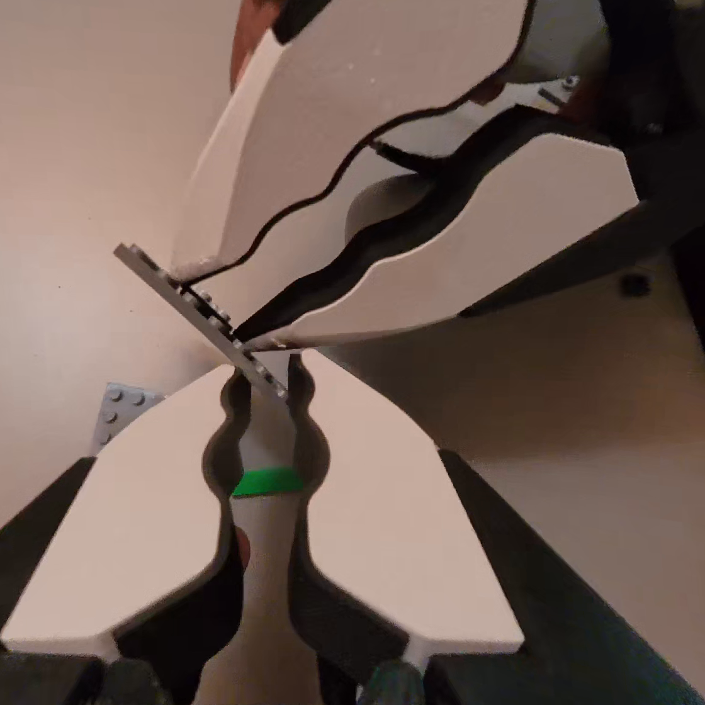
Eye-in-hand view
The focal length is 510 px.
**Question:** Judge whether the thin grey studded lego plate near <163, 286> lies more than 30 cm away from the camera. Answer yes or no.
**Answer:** No

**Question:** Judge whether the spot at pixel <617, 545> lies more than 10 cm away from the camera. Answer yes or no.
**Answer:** Yes

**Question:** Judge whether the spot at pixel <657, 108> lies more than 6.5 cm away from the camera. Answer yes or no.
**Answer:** Yes

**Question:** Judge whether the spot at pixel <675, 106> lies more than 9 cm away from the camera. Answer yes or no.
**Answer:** Yes

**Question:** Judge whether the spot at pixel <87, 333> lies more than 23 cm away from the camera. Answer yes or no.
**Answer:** No

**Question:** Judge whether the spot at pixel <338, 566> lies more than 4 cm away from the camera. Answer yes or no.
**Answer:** Yes

